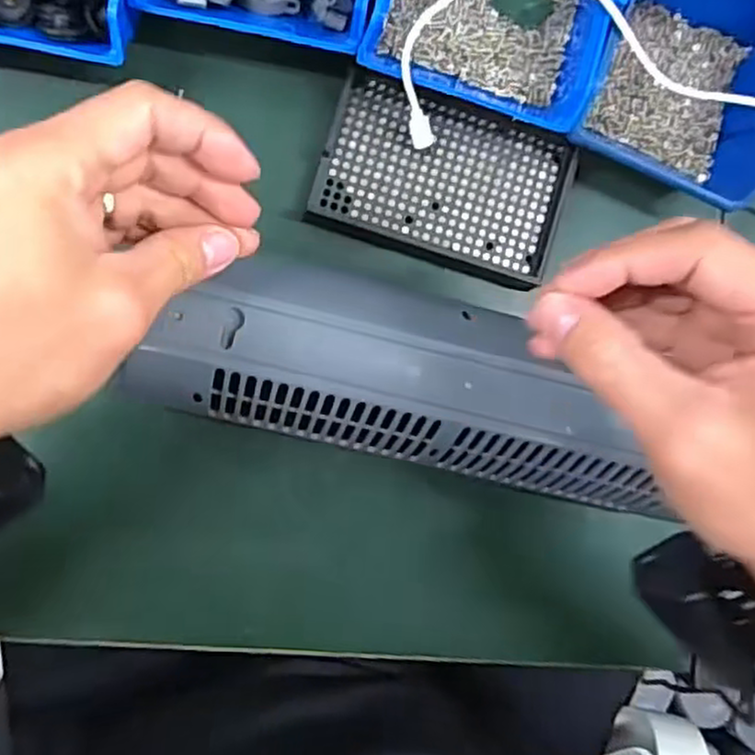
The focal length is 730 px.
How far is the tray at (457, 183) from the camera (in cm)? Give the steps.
Opposite edges: (326, 141), (557, 220)
Physical size ≈ 13.4 cm
Size in the image = √((557 − 326)² + (220 − 141)²) = 244 px
Distance from the camera = focal length × physical size / size in the image = 730 × 13.4 / 244 = 40.1 cm
